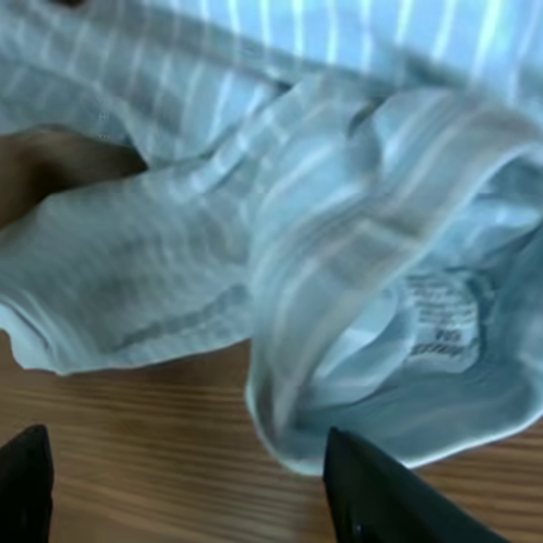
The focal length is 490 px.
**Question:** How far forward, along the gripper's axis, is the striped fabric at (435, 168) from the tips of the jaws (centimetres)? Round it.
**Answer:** 3 centimetres

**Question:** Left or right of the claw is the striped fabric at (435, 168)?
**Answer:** right

